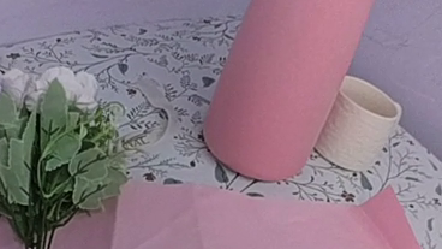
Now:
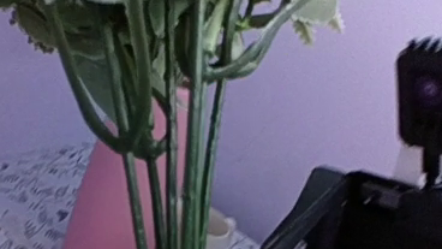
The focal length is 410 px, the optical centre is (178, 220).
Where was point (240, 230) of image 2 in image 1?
[401, 124]
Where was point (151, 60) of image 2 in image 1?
moved
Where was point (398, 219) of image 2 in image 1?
moved
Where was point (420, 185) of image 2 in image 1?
out of view
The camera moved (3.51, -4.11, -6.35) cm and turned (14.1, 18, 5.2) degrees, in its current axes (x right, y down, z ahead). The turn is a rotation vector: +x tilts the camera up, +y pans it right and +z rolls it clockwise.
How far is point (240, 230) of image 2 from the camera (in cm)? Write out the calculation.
Match in image 1: (401, 124)
Lens distortion: too large to triangulate
Depth by eye ≈ 84.8 cm
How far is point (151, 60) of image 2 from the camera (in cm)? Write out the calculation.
Match in image 1: it moved, so can't triangulate
Depth by eye ≈ 6.9 cm
